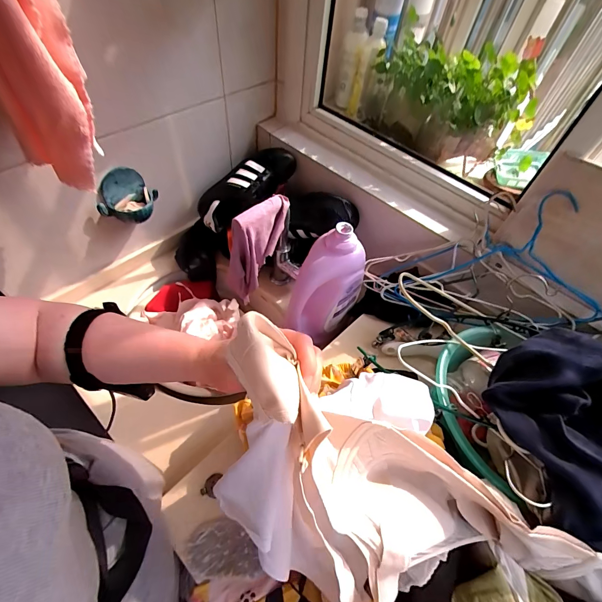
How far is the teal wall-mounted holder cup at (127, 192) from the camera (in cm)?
71.3
